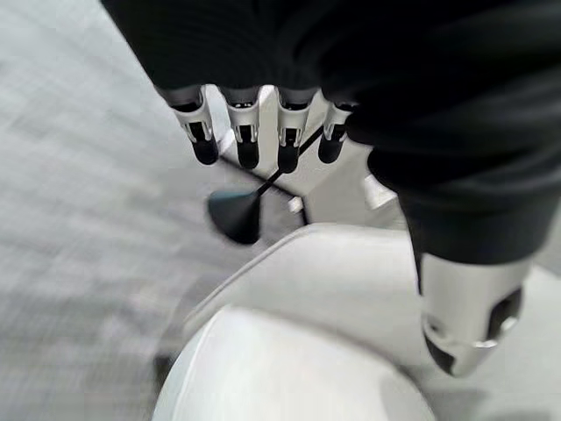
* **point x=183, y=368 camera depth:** 36 centimetres
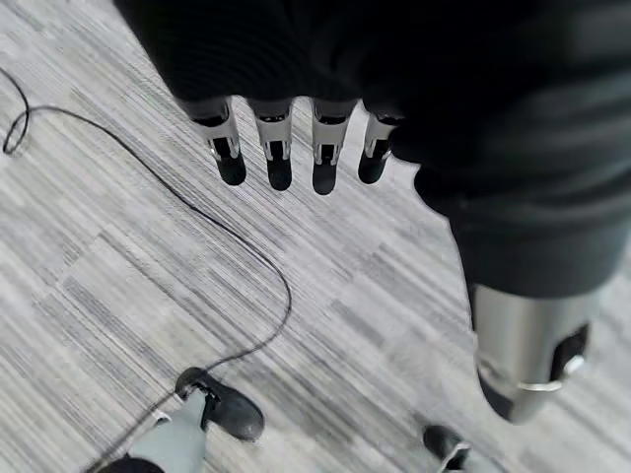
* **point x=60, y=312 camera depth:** 63 centimetres
